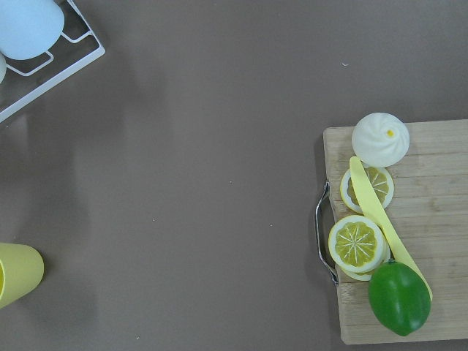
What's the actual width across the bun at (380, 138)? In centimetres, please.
That'd be about 5.7 centimetres.
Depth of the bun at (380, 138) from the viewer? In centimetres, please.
Around 35.1 centimetres.
